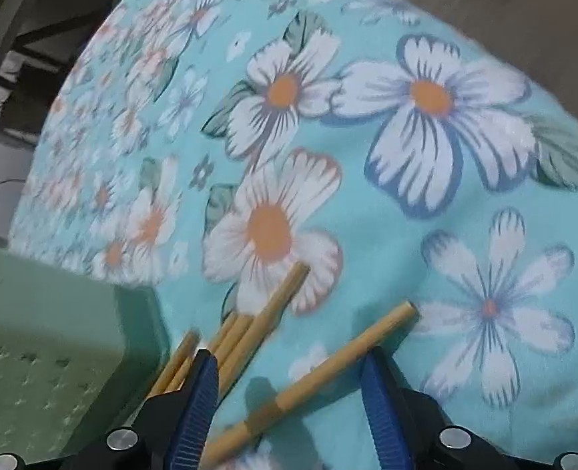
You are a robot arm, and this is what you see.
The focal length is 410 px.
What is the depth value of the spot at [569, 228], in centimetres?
approx. 8.4 centimetres
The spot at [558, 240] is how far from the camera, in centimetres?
approx. 8.5 centimetres
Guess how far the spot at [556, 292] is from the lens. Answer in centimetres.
approx. 8.2 centimetres
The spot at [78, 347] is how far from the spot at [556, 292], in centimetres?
approx. 17.1 centimetres
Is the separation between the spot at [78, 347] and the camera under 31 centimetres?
yes
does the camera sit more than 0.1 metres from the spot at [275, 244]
yes
